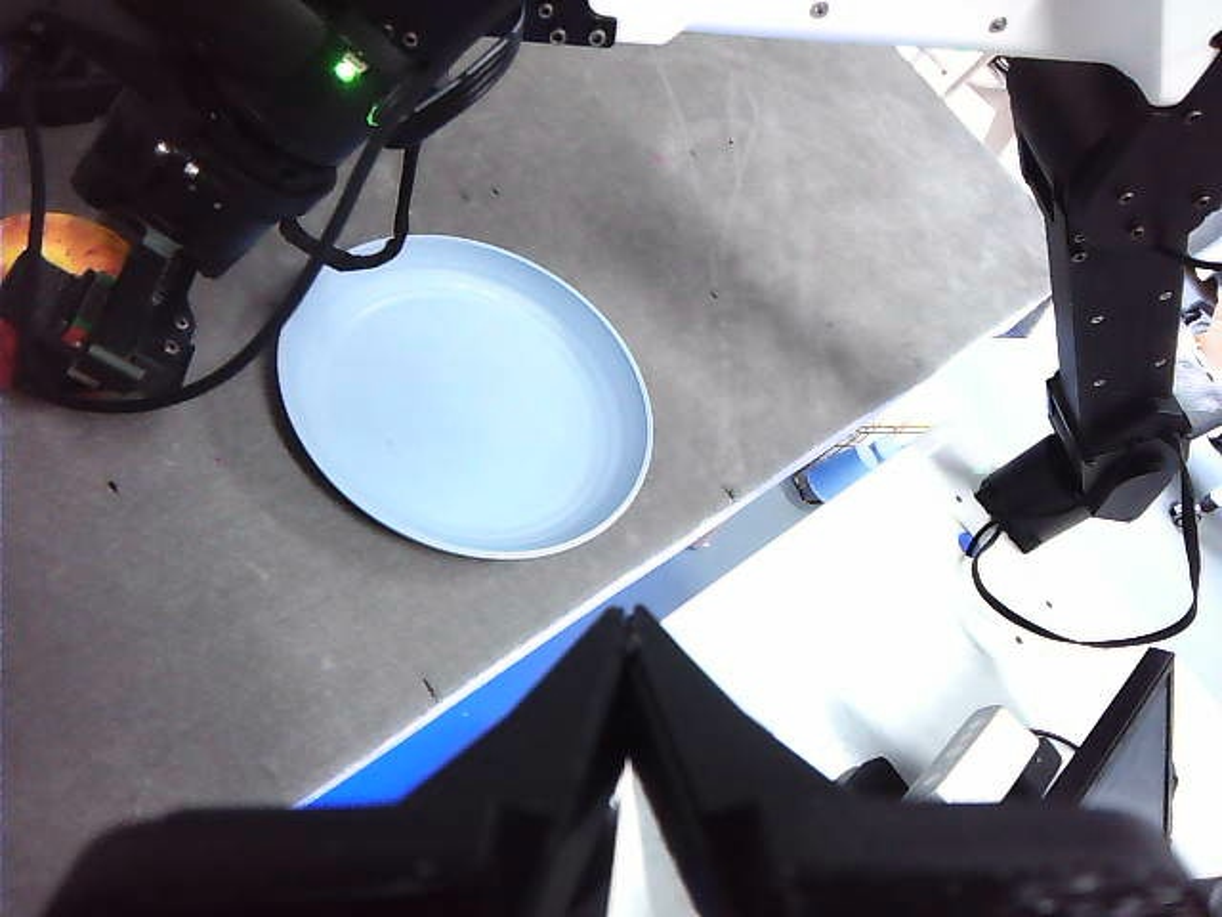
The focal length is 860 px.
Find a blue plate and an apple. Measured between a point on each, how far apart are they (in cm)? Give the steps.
Blue plate: pixel (463, 394), depth ≈ 46.1 cm
Apple: pixel (56, 251), depth ≈ 34.4 cm
Gap across the image ≈ 14.6 cm
Depth gap = 46.1 - 34.4 = 11.7 cm
Straight-line distance = √(gap across the image² + depth gap²) = √(14.6² + 11.7²) = 18.7 cm
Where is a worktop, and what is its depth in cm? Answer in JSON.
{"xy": [800, 172], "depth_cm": 72.5}
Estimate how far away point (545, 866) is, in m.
0.07
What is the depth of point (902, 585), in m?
0.58
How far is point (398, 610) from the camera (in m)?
0.39
